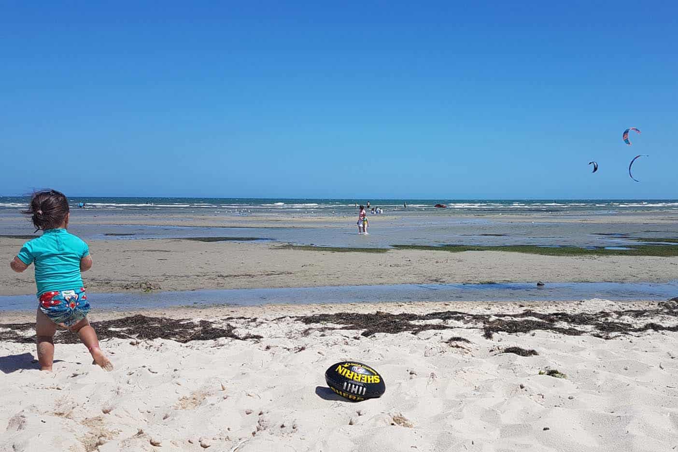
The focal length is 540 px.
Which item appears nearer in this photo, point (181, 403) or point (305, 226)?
point (181, 403)

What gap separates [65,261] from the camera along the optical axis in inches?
211

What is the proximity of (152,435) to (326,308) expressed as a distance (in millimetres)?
6099

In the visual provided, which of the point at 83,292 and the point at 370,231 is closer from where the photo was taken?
the point at 83,292

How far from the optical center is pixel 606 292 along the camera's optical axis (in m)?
11.8

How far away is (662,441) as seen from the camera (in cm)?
388

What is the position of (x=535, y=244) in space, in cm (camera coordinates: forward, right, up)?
(2262, 828, -78)

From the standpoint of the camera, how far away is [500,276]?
13.9 metres

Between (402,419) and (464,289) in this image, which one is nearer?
(402,419)

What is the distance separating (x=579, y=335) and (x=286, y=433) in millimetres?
4984

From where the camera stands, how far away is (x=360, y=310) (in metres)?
9.73

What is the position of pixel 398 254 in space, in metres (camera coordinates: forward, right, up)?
(18.92, 2.10, -0.99)

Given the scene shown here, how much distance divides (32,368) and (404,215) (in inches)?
2099

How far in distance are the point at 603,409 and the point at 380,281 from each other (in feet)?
28.9

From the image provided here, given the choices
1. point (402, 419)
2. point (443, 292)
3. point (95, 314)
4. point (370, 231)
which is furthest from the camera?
point (370, 231)

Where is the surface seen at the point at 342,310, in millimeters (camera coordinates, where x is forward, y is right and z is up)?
(9719, 57, -1523)

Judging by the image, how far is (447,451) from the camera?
149 inches

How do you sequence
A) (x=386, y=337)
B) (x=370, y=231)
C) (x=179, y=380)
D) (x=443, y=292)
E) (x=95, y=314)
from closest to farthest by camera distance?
1. (x=179, y=380)
2. (x=386, y=337)
3. (x=95, y=314)
4. (x=443, y=292)
5. (x=370, y=231)

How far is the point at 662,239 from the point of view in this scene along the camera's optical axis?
25625 mm

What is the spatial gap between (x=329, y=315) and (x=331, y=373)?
13.3ft

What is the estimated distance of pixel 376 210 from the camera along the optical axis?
6156 centimetres

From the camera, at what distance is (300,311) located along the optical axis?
379 inches

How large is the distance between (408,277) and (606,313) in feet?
18.1
